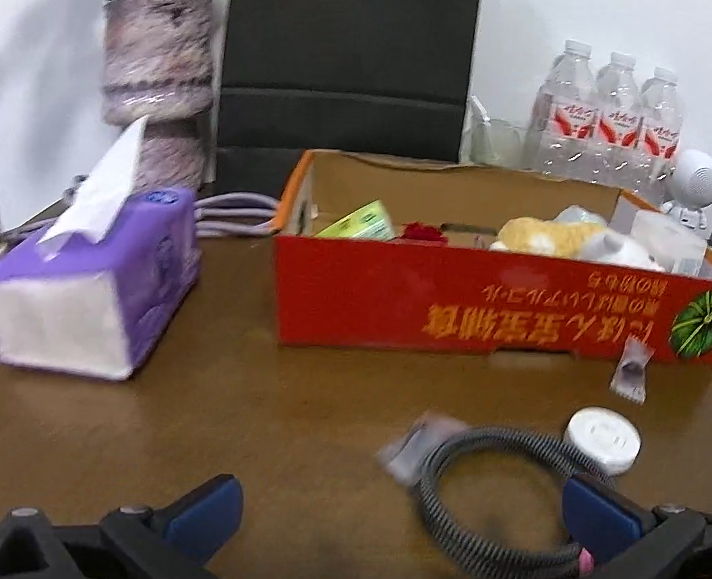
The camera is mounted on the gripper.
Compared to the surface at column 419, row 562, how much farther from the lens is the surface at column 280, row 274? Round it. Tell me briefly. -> That's about 10 cm.
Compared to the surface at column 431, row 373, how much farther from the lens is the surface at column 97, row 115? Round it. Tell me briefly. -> That's about 32 cm.
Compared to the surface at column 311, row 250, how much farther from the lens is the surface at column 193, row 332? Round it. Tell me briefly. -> That's about 4 cm.
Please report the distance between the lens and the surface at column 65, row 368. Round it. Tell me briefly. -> Around 25 cm.
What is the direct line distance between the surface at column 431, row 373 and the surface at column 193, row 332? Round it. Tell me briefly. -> I'd say 15 cm.
